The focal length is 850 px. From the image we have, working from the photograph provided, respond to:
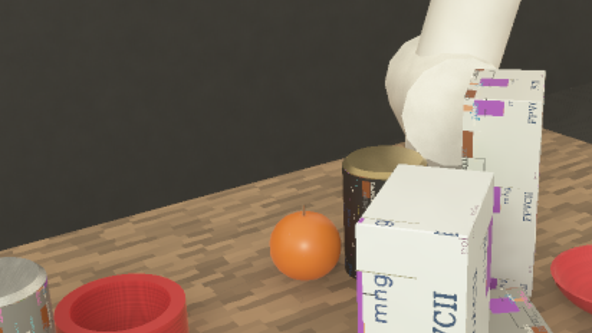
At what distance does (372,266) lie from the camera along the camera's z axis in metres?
0.476

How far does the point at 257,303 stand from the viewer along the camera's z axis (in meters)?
0.732

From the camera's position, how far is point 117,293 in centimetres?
68.3

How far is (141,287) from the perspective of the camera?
68.2 centimetres

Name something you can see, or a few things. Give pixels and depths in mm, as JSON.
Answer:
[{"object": "box", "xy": [513, 160], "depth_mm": 683}]

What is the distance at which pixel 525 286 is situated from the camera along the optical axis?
0.719m

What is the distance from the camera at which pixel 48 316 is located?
542mm
